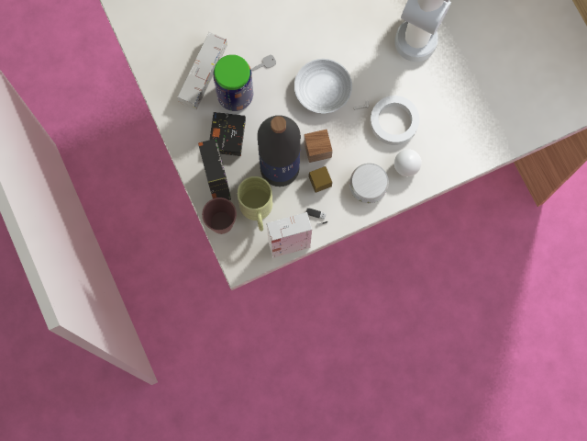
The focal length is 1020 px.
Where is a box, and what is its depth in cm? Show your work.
Pixel: (202, 71)
Edge pixels: (186, 105), (219, 36)
Span in pixels = √((219 − 186)² + (105 − 36)²) = 76 px
Real span ≈ 17.8 cm
Distance = focal length × real span ÷ span in pixels = 1020 × 17.8 ÷ 76 = 238.9 cm
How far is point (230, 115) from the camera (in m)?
2.29
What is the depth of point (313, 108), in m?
2.30
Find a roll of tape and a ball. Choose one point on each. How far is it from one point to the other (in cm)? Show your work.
Roll of tape: pixel (404, 106), depth ≈ 230.3 cm
Ball: pixel (407, 163), depth ≈ 223.1 cm
Gap across the image ≈ 13.2 cm
Depth gap = 230.3 − 223.1 = 7.2 cm
Distance = √(gap across the image² + depth gap²) = √(13.2² + 7.2²) = 15.0 cm
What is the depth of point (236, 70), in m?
2.19
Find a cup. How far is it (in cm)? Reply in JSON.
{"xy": [219, 215], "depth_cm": 225.9}
